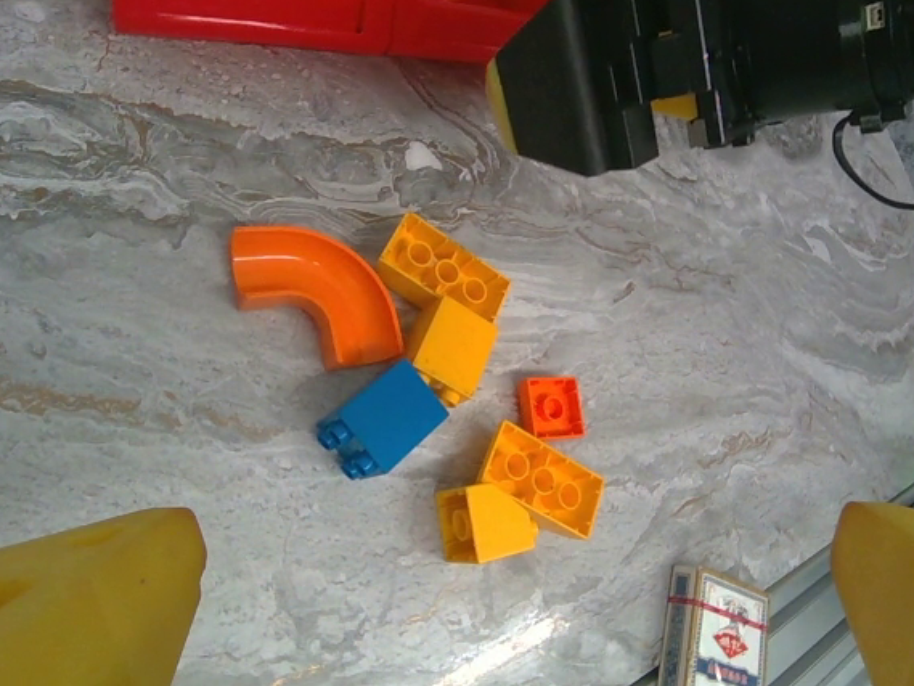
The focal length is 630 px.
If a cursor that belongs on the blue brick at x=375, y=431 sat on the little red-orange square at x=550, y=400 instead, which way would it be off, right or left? right
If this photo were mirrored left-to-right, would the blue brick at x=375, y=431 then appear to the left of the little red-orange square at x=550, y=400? no
